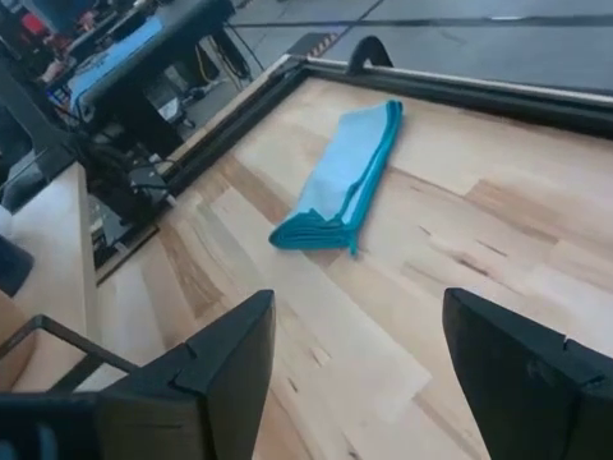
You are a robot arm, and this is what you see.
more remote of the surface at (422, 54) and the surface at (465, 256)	the surface at (422, 54)
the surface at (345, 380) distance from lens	307 mm
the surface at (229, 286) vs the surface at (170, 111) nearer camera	the surface at (229, 286)
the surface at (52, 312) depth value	295 mm
